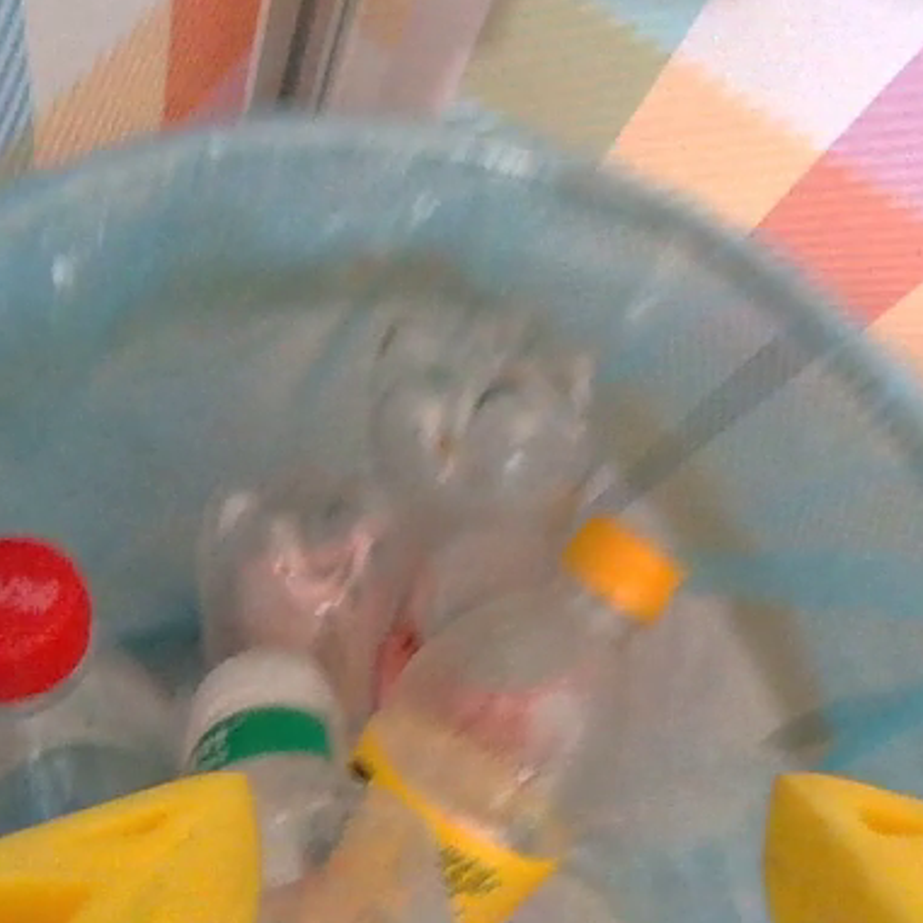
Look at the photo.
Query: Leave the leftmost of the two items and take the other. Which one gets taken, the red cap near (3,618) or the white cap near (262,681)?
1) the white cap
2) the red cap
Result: 1
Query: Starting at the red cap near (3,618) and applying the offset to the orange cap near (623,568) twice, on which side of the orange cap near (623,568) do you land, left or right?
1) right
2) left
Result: 1
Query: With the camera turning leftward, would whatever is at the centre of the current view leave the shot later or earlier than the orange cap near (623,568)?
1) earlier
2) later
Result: 2
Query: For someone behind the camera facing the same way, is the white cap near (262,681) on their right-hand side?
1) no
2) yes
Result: 1
